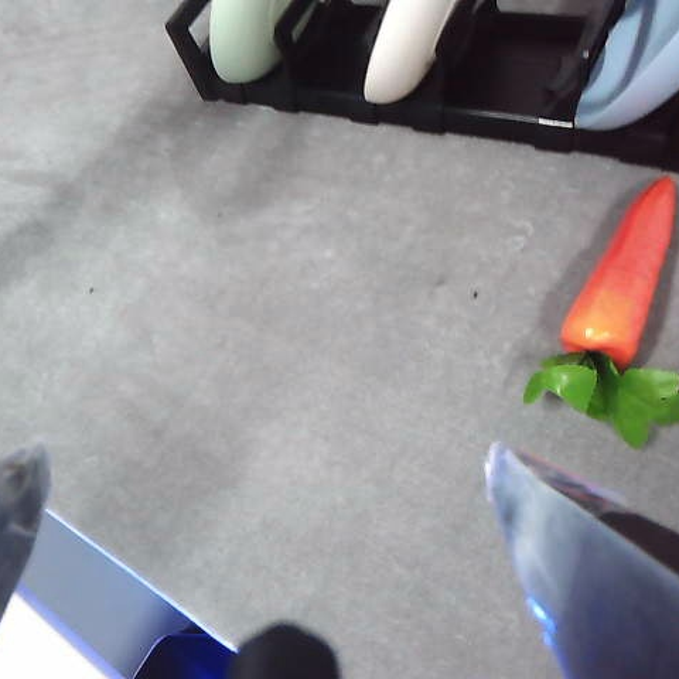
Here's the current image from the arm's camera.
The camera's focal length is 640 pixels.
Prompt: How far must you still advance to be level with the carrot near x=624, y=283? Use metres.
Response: Approx. 0.224 m.

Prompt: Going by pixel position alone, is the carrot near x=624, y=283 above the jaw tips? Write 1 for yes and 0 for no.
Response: 1.

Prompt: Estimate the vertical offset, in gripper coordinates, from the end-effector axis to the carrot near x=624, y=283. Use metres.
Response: Down by 0.028 m.

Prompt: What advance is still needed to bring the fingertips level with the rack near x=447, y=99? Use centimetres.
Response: Approx. 39.6 cm.

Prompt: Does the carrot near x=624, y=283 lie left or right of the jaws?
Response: Right.

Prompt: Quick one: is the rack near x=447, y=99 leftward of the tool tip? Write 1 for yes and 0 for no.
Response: 0

